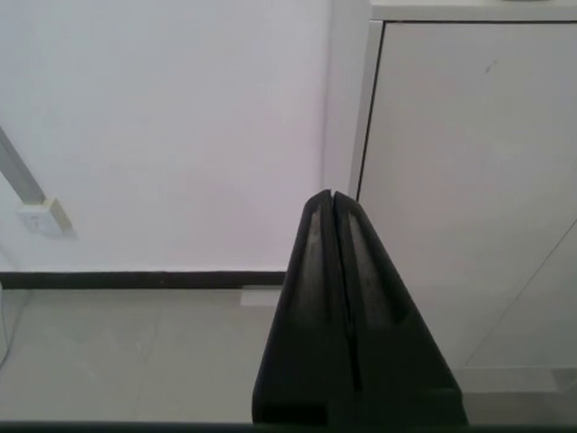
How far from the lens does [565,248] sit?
15.81 inches

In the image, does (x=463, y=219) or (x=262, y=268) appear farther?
(x=262, y=268)

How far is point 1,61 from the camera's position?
1.717ft

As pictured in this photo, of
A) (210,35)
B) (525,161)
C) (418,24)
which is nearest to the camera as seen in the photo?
(418,24)

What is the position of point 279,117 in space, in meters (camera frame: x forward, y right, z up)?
(0.574, -0.013, 0.145)

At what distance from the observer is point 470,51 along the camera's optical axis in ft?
0.81

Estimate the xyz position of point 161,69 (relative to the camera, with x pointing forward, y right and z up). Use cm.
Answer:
(52.9, -16.9, 19.7)

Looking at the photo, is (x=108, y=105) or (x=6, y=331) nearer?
(x=108, y=105)

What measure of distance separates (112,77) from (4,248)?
0.48 meters

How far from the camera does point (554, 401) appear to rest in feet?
2.39

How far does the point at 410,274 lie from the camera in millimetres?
428

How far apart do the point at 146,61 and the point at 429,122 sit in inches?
15.69

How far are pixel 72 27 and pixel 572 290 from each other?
69.6 cm

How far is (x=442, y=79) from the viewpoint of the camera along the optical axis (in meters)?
0.26

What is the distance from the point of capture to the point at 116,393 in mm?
733

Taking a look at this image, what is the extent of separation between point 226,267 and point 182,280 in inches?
4.18

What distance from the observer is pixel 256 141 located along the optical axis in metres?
0.60

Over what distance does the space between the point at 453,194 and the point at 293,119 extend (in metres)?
0.30

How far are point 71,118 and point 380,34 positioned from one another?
0.51 metres

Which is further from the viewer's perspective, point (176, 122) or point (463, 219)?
point (176, 122)

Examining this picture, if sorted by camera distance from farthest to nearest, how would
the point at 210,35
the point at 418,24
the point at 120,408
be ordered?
the point at 120,408
the point at 210,35
the point at 418,24

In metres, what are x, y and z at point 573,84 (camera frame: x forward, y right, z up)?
(0.265, 0.199, 0.092)

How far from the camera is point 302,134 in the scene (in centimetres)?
59.3
